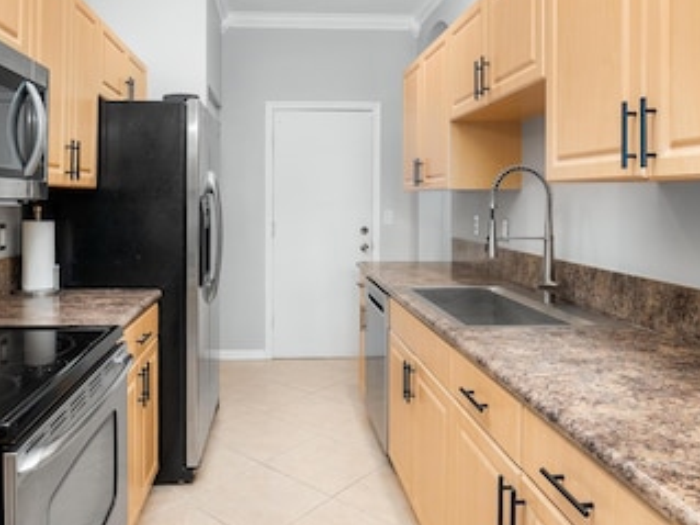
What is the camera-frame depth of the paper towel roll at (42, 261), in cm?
246.3
